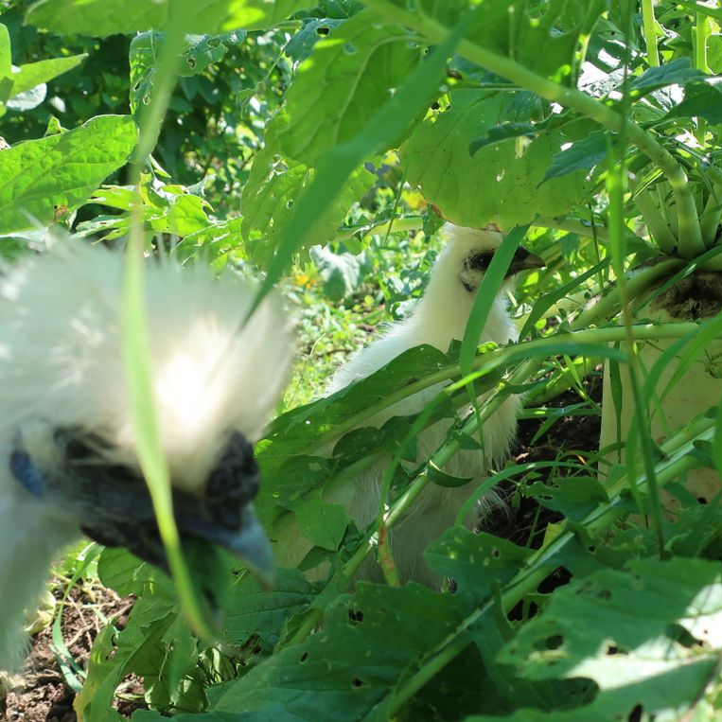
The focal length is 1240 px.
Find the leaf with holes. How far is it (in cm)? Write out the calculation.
Pixel: (492, 167)
Edges: (401, 147), (588, 183)
Apparent span = √((588 − 401)² + (183 − 147)²) = 190 px
Physical span ≈ 10.1 cm
Depth = focal length × physical span / apparent span = 1240 × 10.1 / 190 = 65.9 cm
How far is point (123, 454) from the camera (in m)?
0.457
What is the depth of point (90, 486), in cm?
47.1
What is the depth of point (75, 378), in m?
0.446
